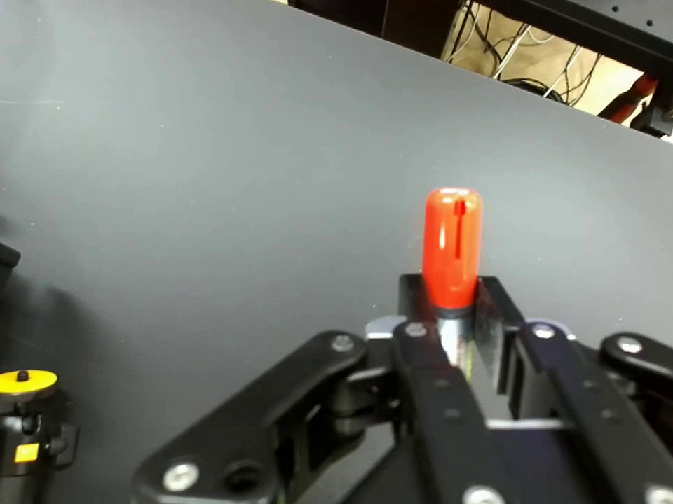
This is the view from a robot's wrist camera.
I wonder if the red cap at <452, 244> is further away from the camera than the small yellow-topped mount at <20, 383>.
nope

The spot at pixel <586, 31>: less than 20 cm from camera?
nope

From this vantage point, how far off is the spot at pixel <33, 134>? A rough figure will do.
38 cm

Is the spot at pixel <383, 75> at a shallower depth than the spot at pixel <664, 358>?
nope

Depth estimate for the spot at pixel <662, 38>, please. A rough figure will do.
41 cm

Range to the spot at pixel <275, 281>? A rough figure will do.
35 cm

Let me know the depth of the spot at pixel <195, 471>. A rough figure will do.
8 cm

